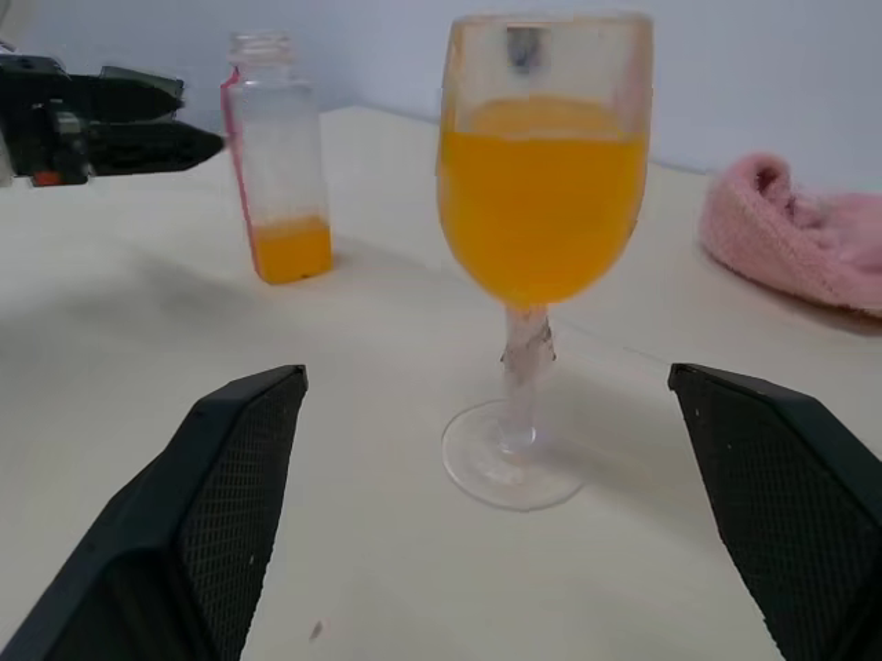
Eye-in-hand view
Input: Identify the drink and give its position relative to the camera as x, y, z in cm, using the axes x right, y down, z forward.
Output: (3.1, -4.3, 15.7)
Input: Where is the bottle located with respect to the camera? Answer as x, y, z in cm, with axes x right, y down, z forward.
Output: (-10.4, -13.9, 35.0)
